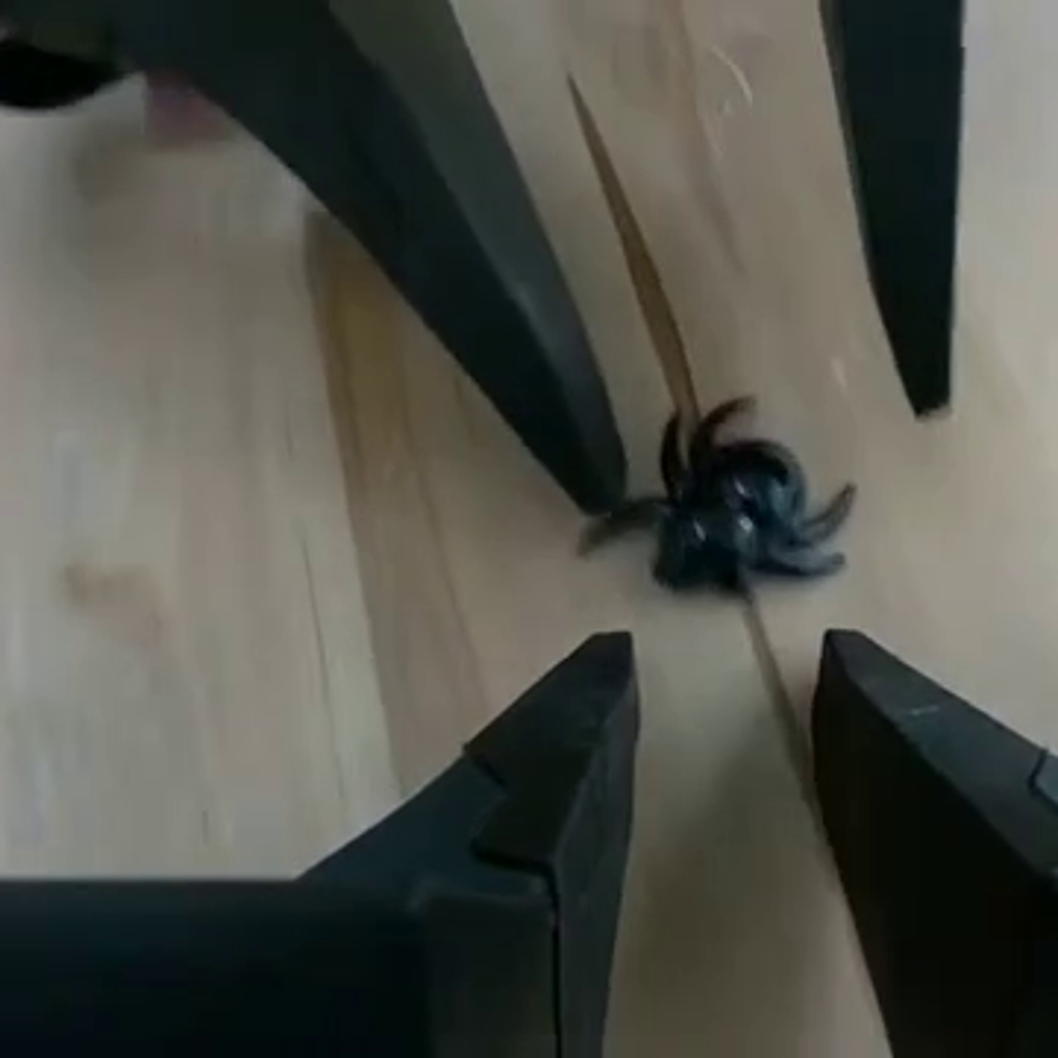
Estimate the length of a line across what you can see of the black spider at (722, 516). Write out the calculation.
Real span: about 2.2 cm
Endpoints: (661, 471), (805, 578)
Span in the image = sqrt((805 - 661)^2 + (578 - 471)^2) = 179 px
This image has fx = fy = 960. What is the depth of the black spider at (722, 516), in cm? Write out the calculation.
Depth = focal length * real span / span in the image = 960 * 2.2 / 179 = 11.8 cm
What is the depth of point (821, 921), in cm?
10.1
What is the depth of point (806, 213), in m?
0.135
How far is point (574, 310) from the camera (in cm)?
11.8
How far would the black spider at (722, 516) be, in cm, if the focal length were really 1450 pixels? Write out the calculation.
Depth = focal length * real span / span in the image = 1450 * 2.2 / 179 = 17.8 cm
